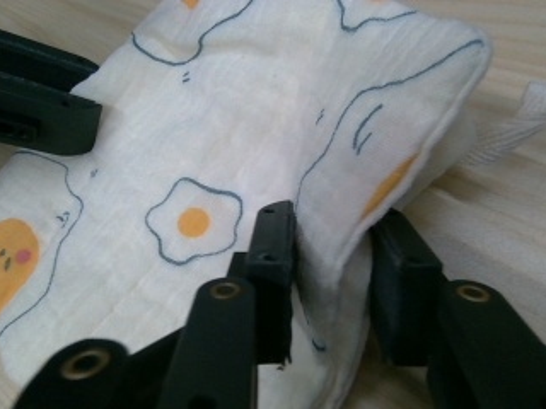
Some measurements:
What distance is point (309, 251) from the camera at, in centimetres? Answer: 7.8cm.
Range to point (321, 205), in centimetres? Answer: 7.9cm.
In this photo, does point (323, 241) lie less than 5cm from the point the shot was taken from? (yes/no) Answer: No.
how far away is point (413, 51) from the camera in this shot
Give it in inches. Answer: 2.9in.
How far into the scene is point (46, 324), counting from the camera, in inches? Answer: 4.5in.
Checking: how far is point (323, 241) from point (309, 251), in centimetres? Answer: 0.4cm.
